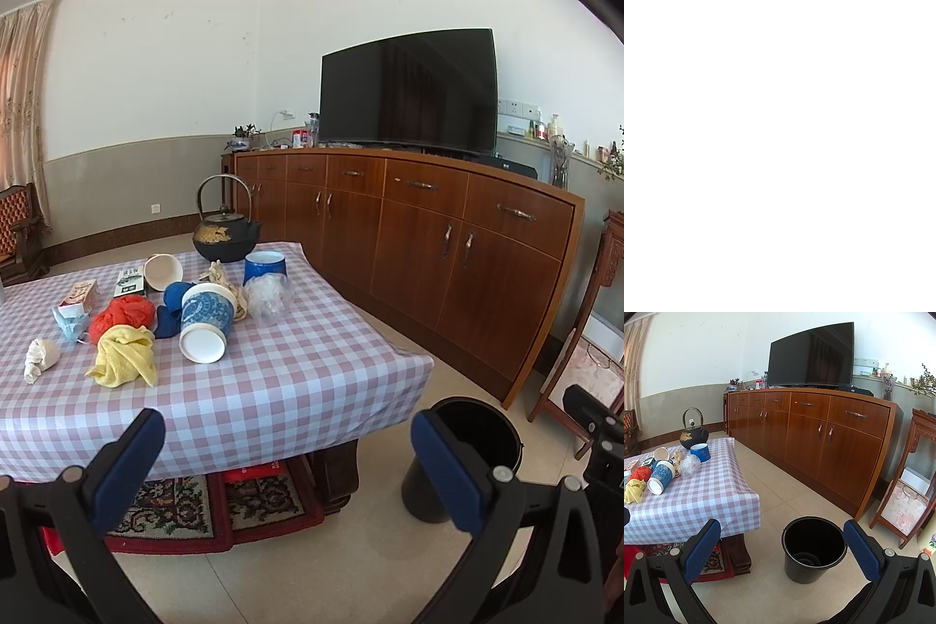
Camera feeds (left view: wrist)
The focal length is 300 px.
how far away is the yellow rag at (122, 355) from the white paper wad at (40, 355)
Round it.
around 14 cm
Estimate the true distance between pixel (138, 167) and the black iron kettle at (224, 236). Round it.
around 234 cm
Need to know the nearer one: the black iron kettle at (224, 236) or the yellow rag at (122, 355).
the yellow rag
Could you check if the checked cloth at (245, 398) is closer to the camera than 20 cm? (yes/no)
no
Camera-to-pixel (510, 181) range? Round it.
around 70 cm
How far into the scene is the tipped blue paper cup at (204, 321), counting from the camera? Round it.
around 30 cm
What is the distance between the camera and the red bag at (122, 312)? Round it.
around 33 cm
